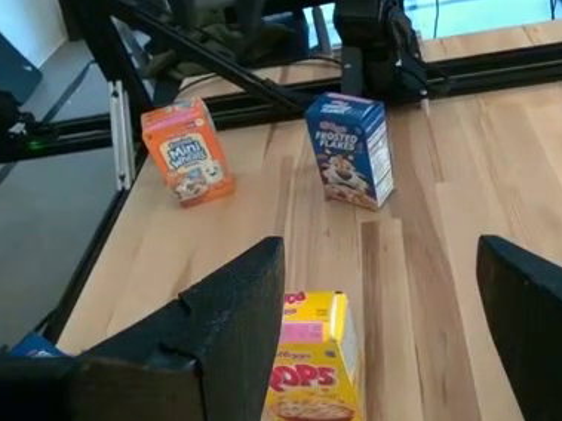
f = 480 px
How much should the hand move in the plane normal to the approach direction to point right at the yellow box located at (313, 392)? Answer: To center the yellow box located at (313, 392) on the tool axis, the gripper moves 3.1 centimetres left and 21.4 centimetres down.
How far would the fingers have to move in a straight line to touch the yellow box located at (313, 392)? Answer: From the fingertips, the distance to the yellow box located at (313, 392) comes to 27.6 centimetres.
